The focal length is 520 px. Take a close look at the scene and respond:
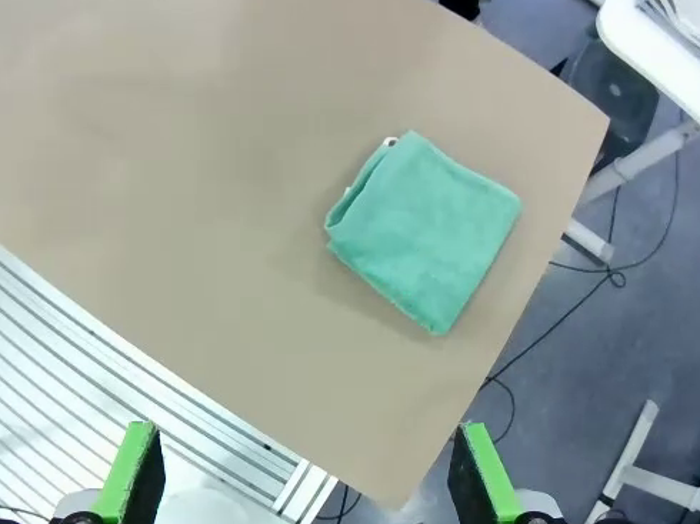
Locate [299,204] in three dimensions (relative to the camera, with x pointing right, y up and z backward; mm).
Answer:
(-58, 67, -600)

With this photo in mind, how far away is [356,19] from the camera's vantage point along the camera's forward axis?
651mm

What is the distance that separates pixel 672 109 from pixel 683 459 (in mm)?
1283

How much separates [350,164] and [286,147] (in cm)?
8.0

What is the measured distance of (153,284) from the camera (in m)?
0.570

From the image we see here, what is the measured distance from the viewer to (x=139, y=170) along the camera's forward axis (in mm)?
591

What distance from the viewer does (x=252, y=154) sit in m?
0.606

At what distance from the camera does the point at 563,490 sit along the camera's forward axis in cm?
144.1

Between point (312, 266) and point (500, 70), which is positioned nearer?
point (312, 266)

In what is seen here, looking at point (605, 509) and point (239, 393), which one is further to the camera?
point (605, 509)

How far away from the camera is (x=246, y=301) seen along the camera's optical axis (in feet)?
1.892

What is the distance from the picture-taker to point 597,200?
1612 mm

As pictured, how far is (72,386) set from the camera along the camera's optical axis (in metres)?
0.670

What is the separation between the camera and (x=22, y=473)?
2.091 ft

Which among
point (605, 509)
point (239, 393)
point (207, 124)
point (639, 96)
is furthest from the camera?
point (605, 509)

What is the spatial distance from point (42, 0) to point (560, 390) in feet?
5.355

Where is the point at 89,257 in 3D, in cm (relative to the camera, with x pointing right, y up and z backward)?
(-31.1, 0.8, -56.8)

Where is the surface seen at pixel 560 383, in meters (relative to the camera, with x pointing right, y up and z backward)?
(0.662, -0.370, -1.499)

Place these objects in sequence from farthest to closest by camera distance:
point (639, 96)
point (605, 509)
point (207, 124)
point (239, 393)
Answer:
point (605, 509)
point (639, 96)
point (207, 124)
point (239, 393)

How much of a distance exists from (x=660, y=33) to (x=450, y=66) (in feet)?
1.389

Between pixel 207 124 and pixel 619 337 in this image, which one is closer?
pixel 207 124

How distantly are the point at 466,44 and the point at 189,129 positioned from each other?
0.386 metres

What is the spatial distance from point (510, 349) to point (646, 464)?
2.219 feet
